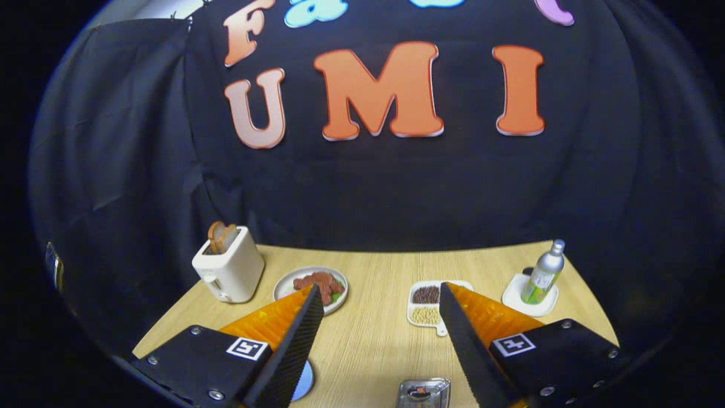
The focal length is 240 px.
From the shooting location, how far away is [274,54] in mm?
634

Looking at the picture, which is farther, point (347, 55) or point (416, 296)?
point (347, 55)

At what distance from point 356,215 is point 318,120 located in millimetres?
384

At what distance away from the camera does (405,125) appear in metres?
0.649

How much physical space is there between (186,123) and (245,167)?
40.5cm

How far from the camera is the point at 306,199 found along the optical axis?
86.8 cm

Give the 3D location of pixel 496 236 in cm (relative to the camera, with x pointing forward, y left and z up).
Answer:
(73.7, -45.1, -13.4)

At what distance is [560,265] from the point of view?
33.7 centimetres

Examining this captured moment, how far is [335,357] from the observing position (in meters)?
0.400

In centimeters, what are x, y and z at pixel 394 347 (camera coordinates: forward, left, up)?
(41.2, -5.8, -33.6)

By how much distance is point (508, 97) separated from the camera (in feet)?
1.729

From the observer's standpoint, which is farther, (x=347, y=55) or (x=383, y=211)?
(x=383, y=211)

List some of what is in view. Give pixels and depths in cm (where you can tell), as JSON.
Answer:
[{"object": "white divided tray", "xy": [428, 304], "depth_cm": 50.1}, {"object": "white coaster", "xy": [514, 298], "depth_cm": 44.7}, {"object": "silver-and-green bottle", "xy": [545, 272], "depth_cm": 35.5}, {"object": "cream toaster", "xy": [229, 268], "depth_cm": 52.3}, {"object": "blue-and-white round plate", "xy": [304, 381]}, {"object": "wire cutlery holder", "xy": [423, 398]}]

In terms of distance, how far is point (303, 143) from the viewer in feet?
2.507

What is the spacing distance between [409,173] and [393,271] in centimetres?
33.4

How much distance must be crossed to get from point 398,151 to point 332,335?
0.585 m

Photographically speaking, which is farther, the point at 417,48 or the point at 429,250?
the point at 429,250

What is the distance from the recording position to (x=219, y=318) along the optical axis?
0.503 metres
